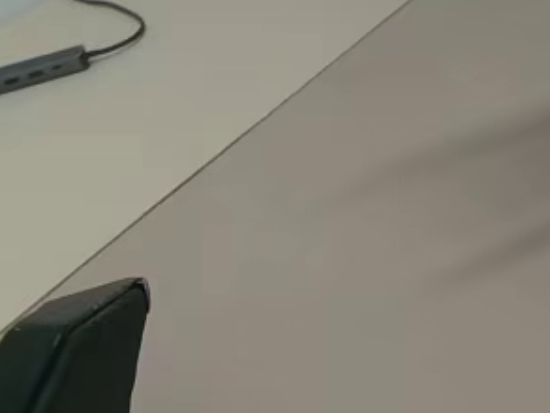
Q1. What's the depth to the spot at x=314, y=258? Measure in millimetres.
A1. It's about 355 mm away.

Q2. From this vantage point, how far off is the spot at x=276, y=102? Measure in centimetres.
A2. I'd estimate 51.7 cm.

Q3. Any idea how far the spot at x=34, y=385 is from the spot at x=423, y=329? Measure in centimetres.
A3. Around 25.1 cm, point to point.

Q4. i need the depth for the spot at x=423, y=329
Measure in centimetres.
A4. 30.4 cm from the camera.

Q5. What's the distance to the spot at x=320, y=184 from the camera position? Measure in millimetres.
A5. Looks like 414 mm.

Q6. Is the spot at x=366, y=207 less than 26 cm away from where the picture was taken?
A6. No

